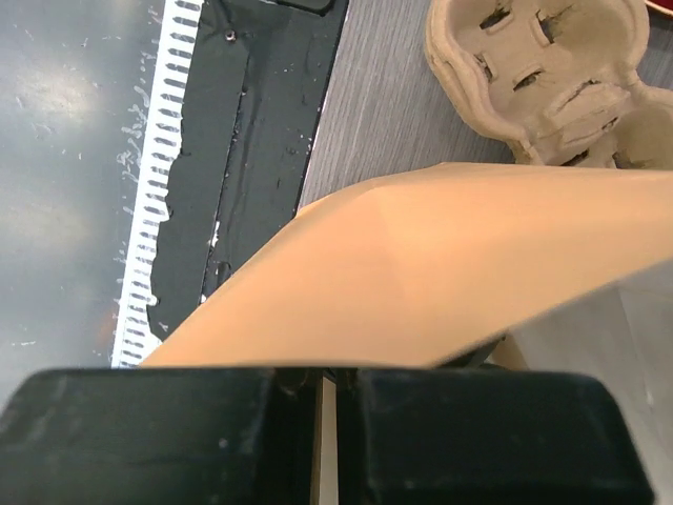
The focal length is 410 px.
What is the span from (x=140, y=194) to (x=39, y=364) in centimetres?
19.2

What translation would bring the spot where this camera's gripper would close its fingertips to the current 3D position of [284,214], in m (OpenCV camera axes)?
(-0.039, -0.048, 0.176)

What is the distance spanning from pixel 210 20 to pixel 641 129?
0.297 m

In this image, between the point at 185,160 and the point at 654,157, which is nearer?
the point at 654,157

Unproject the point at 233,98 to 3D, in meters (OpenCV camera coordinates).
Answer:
(-0.078, -0.115, 0.306)

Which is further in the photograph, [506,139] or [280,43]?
[280,43]

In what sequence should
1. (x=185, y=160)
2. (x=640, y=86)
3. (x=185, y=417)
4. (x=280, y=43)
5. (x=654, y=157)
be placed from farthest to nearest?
(x=185, y=160) > (x=280, y=43) > (x=654, y=157) > (x=640, y=86) > (x=185, y=417)

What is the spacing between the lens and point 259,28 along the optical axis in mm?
295

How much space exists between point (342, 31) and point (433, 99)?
0.082 meters

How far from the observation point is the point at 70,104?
31.6 centimetres

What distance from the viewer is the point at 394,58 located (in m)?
0.294

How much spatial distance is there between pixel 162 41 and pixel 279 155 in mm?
118

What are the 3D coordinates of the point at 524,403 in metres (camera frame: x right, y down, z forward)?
(0.015, 0.012, 0.033)

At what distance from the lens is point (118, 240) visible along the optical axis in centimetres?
33.8

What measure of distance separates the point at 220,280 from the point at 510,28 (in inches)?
10.97

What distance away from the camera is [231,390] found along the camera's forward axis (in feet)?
0.112

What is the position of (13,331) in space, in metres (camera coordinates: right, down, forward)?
(-0.291, 0.071, 0.364)

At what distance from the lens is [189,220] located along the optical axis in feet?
1.084

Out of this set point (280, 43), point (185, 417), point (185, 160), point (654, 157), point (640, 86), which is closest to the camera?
point (185, 417)

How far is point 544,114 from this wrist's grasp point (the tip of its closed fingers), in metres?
0.180

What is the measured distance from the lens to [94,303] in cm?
35.3

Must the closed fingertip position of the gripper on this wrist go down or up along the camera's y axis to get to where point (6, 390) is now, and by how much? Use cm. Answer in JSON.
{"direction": "down", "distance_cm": 11.1}

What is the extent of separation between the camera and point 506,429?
0.103 feet

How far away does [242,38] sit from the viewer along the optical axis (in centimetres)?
29.7

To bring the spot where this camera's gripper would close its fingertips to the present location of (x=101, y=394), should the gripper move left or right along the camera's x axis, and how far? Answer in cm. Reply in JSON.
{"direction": "left", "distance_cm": 1.6}

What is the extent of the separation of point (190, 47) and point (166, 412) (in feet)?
1.075

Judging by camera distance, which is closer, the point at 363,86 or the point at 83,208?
the point at 363,86
